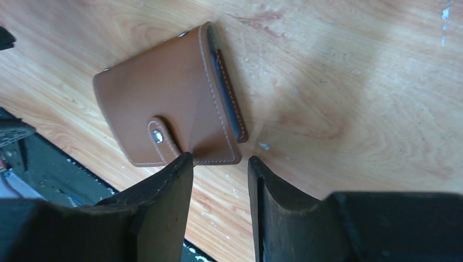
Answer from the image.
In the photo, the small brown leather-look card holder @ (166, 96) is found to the left of the gripper.
